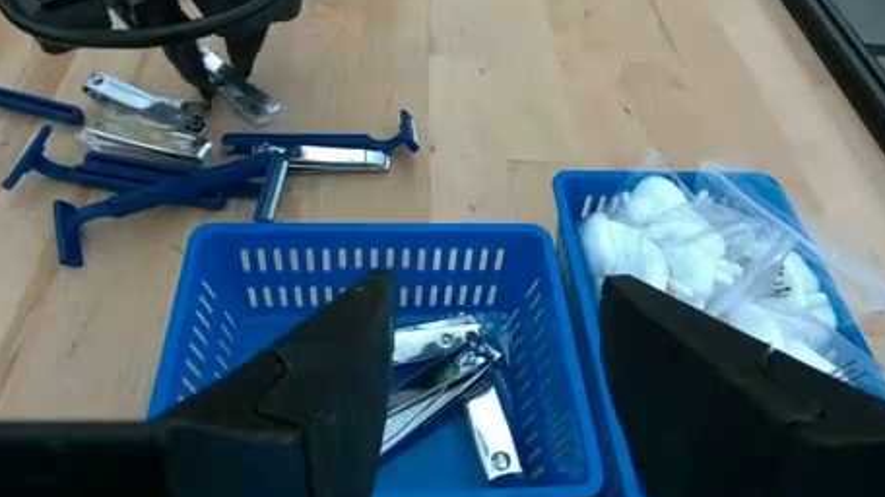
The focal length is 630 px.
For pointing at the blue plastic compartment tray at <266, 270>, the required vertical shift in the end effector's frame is down.
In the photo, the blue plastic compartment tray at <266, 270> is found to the left of the gripper.
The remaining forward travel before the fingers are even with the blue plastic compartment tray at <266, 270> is 15 centimeters.
